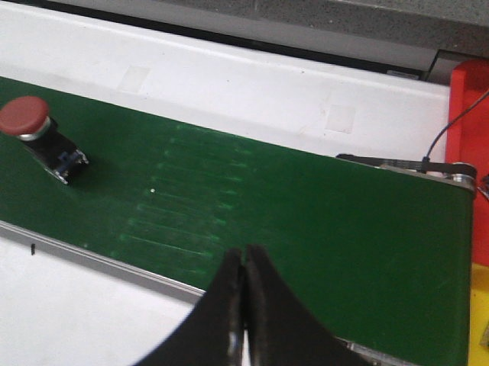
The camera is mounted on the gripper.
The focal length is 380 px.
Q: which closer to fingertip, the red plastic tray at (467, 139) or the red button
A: The red button.
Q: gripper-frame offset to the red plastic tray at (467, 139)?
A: Right 9.6 inches / down 1.5 inches / forward 12.1 inches.
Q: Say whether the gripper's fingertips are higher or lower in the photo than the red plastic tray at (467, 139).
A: Lower.
